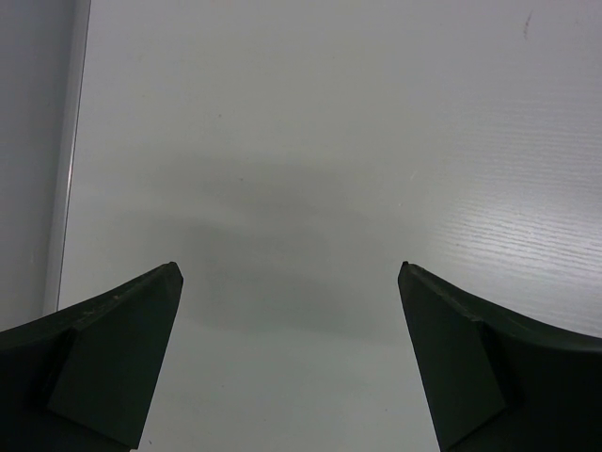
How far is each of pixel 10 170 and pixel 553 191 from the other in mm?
449

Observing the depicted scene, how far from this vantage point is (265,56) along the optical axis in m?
0.27

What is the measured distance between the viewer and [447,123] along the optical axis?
0.785 ft

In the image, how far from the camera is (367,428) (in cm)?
25.4

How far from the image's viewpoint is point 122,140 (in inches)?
12.01

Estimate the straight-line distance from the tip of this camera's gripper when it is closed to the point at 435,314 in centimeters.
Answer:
6.0

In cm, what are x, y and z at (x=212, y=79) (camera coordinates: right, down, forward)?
(-7.1, -11.3, 28.3)

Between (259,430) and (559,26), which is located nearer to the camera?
(559,26)

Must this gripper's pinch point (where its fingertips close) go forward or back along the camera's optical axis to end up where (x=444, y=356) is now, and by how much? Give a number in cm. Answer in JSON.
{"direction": "back", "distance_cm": 4.5}

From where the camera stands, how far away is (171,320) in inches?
5.58

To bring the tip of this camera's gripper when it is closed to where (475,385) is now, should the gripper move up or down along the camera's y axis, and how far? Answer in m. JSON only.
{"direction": "down", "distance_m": 0.019}

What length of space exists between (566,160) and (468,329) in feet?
0.62

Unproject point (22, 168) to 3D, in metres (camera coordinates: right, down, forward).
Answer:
(-0.269, -0.055, 0.347)

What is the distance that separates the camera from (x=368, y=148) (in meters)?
0.25

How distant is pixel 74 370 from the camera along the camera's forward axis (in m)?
0.08

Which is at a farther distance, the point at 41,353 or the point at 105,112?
the point at 105,112

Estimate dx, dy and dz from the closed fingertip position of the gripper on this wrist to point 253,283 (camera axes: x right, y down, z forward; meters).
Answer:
(-0.031, 0.024, 0.126)

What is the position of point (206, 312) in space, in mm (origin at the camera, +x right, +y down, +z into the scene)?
(-76, 67, 286)

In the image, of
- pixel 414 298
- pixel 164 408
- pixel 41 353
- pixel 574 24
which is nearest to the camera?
pixel 41 353

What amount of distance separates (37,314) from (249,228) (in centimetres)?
26.4

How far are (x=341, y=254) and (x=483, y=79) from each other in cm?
14.6

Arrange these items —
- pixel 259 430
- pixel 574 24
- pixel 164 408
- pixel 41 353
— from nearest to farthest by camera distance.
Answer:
pixel 41 353 < pixel 574 24 < pixel 259 430 < pixel 164 408

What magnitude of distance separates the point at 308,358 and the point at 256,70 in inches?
8.46

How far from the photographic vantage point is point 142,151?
30.0 centimetres

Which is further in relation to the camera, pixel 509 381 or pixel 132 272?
pixel 132 272

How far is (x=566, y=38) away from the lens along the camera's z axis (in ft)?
0.72

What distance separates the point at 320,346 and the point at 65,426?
0.20 metres
